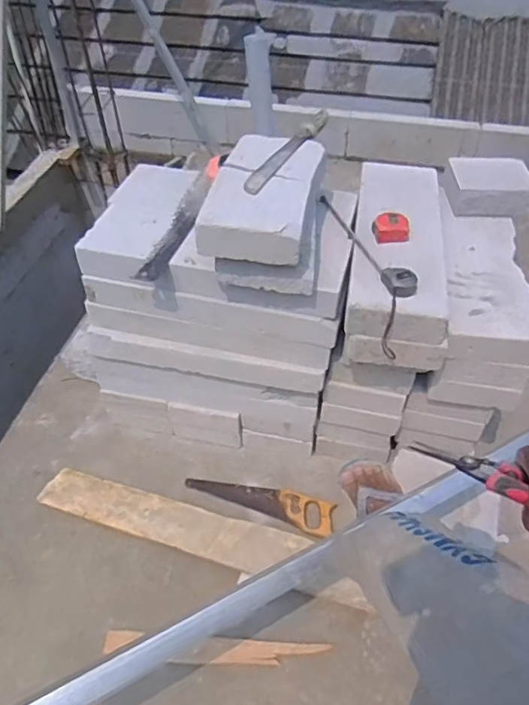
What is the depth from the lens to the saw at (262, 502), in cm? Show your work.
Edge pixels: (186, 479), (332, 523)
Actual span parallel to the image plane ≈ 40.4 cm
Apparent span = sqrt((332 - 186)^2 + (523 - 479)^2) = 152 px
Focal length ≈ 550 px
Distance = focal length * actual span / apparent span = 550 * 40.4 / 152 = 146.2 cm
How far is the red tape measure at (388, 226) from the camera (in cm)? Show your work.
Edge pixels: (371, 228), (410, 228)
Actual span parallel to the image plane ≈ 8.6 cm
Apparent span = 410 - 371 = 39 px
Distance = focal length * actual span / apparent span = 550 * 8.6 / 39 = 121.3 cm
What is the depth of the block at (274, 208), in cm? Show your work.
Edge pixels: (260, 135), (260, 264)
Actual span parallel to the image plane ≈ 27.3 cm
Apparent span = 264 - 135 = 129 px
Distance = focal length * actual span / apparent span = 550 * 27.3 / 129 = 116.4 cm
